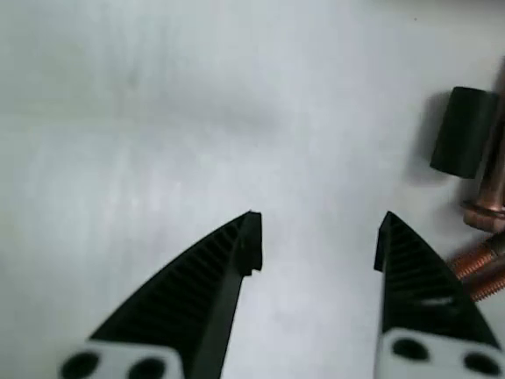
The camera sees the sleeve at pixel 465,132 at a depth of six inches.
